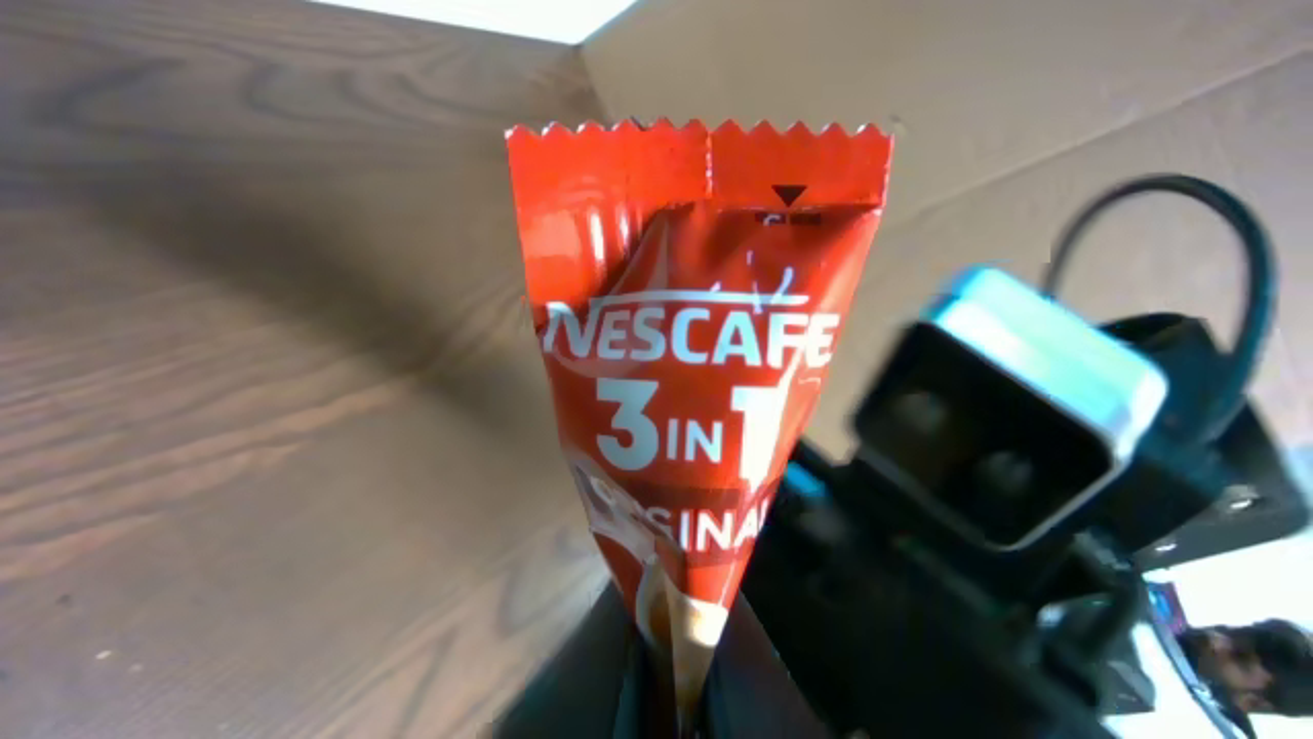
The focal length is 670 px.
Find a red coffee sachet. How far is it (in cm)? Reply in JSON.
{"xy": [700, 228], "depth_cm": 7.3}
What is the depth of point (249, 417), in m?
0.444
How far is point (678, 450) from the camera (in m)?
0.072
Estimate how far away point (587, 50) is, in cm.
96.9
